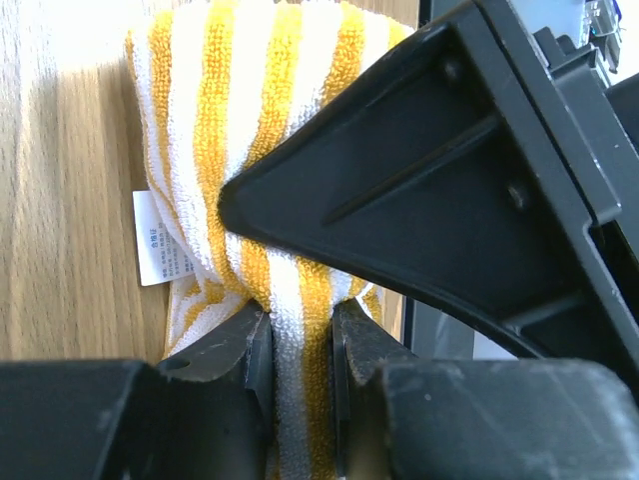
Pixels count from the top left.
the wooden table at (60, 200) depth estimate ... 12.2 cm
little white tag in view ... true
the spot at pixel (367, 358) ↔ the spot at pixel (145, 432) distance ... 4.8 cm
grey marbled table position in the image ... not visible
